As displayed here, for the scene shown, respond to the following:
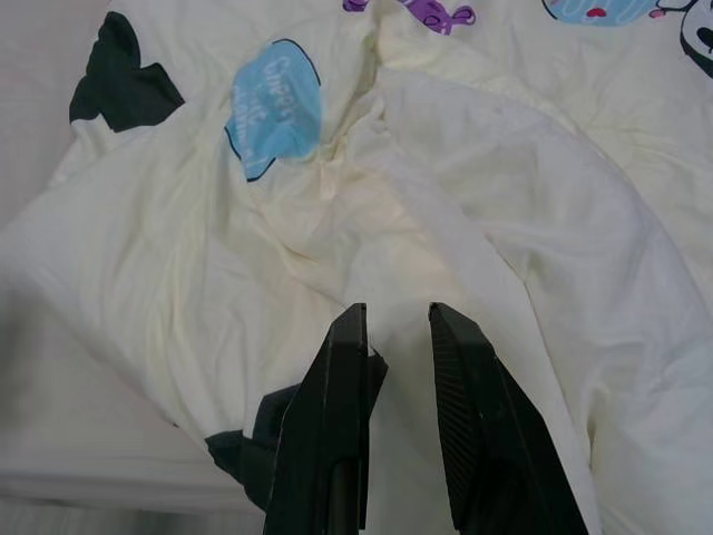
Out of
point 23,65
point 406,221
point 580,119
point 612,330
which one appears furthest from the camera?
point 23,65

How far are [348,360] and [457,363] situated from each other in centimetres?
2.1

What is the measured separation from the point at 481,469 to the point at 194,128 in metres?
0.17

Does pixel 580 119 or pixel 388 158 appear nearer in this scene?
pixel 388 158

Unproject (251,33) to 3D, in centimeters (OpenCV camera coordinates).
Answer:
(-5.9, -12.7, 24.5)

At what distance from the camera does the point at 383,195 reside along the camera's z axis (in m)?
0.15

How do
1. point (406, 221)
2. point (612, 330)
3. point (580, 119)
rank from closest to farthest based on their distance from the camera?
point (612, 330) < point (406, 221) < point (580, 119)

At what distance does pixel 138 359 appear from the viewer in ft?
0.52

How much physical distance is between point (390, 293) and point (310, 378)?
5.7 cm

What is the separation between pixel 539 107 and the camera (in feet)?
0.52

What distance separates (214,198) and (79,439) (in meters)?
0.12

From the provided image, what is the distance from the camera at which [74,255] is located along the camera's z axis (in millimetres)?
169

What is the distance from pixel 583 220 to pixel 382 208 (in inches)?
2.42

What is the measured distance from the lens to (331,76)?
0.17m

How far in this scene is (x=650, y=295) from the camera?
0.402 ft

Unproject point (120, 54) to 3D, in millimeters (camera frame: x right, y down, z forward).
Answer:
(-129, -114, 240)

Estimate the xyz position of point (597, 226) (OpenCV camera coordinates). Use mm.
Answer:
(70, -11, 131)

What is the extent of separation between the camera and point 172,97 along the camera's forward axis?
231 mm

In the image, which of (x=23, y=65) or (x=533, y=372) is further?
(x=23, y=65)

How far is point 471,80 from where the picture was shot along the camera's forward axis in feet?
0.55

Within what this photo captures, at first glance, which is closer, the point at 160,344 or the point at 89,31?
the point at 160,344

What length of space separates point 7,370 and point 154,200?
12.0cm

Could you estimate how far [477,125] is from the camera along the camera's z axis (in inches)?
6.33
